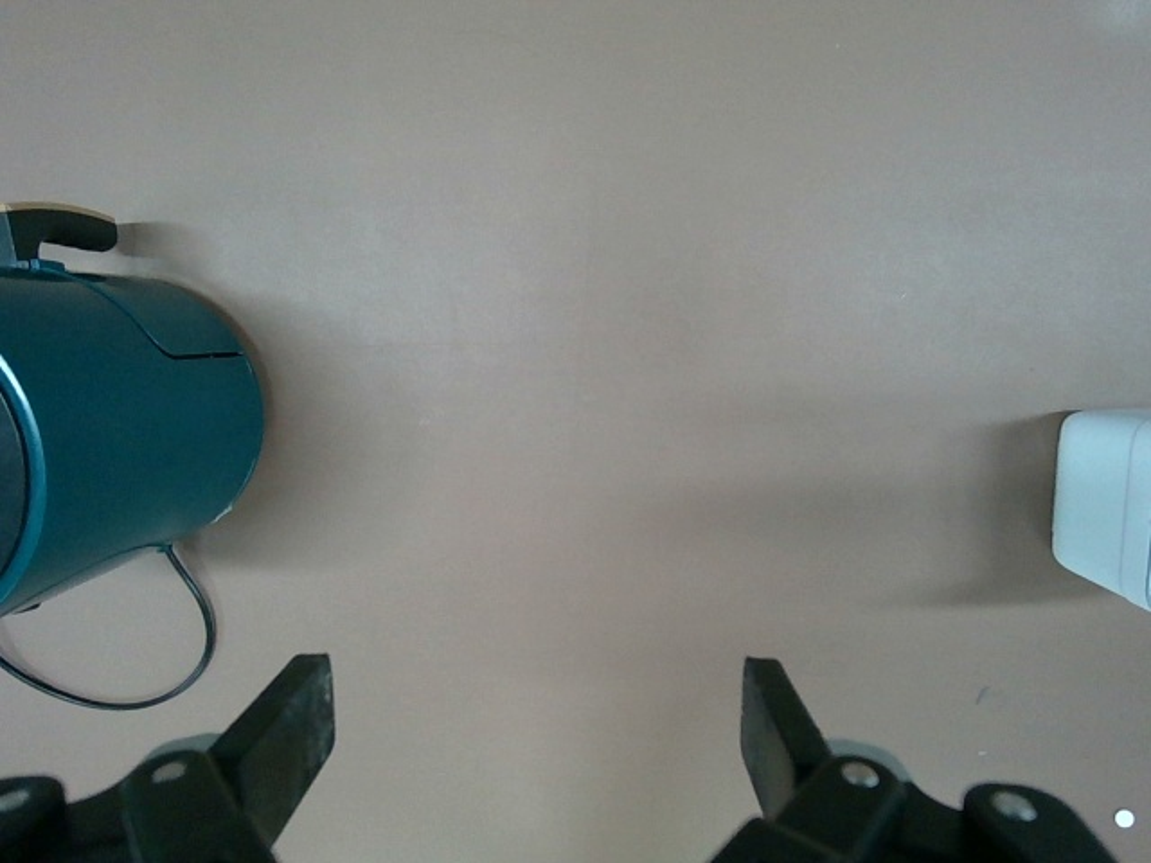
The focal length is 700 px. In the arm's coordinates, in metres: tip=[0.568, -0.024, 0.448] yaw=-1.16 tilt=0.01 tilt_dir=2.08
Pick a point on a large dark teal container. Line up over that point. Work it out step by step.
Large dark teal container: at (130, 391)
Where the gripper would land: (577, 464)
Error right in the picture ~ -0.284 m
Error up in the picture ~ 0.074 m
Picture right, in the arm's axes = (cos(yaw), sin(yaw)) = (cos(-1.16), sin(-1.16)) = (0.399, -0.917)
Picture up, in the arm's axes = (-sin(yaw), cos(yaw)) = (0.917, 0.399)
Move = error right * picture right + error up * picture up = -0.284 * (0.399, -0.917) + 0.074 * (0.917, 0.399) = (-0.045, 0.290) m
New position = tip + move = (0.568, -0.024) + (-0.045, 0.290) = (0.523, 0.266) m
Length of the move = sqrt((-0.045)**2 + 0.290**2) = 0.293 m
Already lined up (within 0.02 m)? 0.293 >= 0.02, so no
